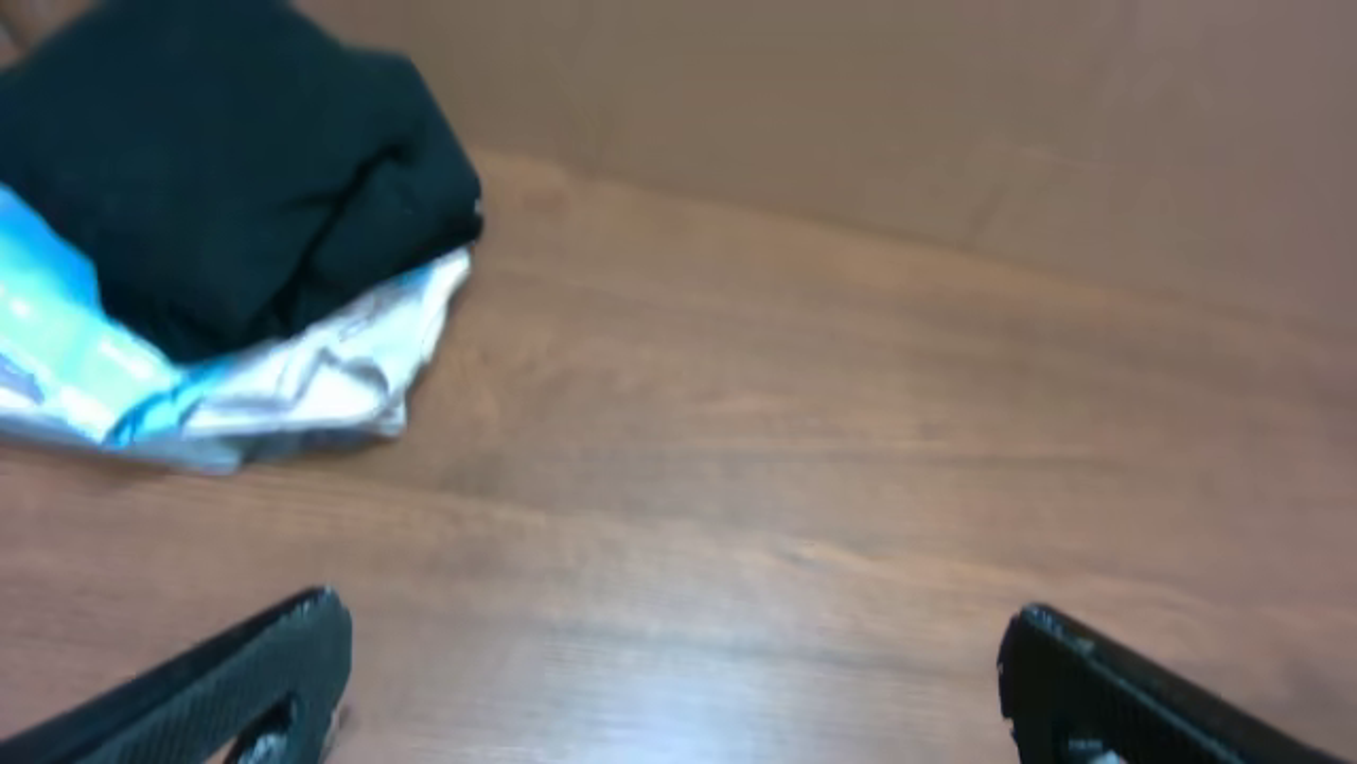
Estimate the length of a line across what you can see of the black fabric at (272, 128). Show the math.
Physical span ≈ 22.1 cm
Edges: (65, 236), (406, 59)
Apparent span = √((406 − 65)² + (236 − 59)²) = 384 px
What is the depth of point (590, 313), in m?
0.548
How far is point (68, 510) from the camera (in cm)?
36.9
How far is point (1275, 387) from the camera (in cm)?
69.6
